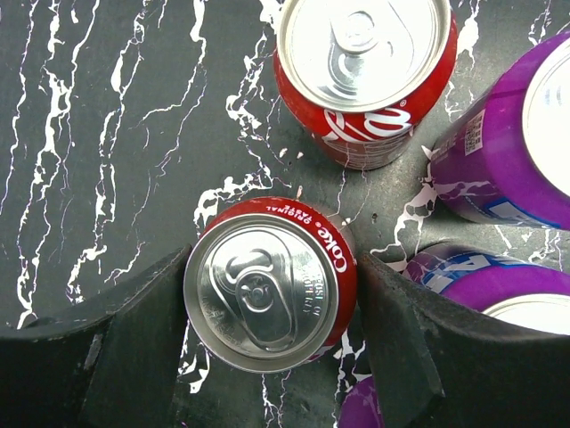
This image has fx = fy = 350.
Which way should I jog the tool to line it up with the red can seen at [362, 66], left or right?
Answer: right
Would moving the gripper 0.012 meters in its pointing direction leave it still before the red can seen at [362, 66]? Yes or no?
Answer: yes
Could you tell me how far to the left or right the purple Fanta can seen at [501, 171] is from the fingers, in m? Round it.
Answer: 0.07 meters right
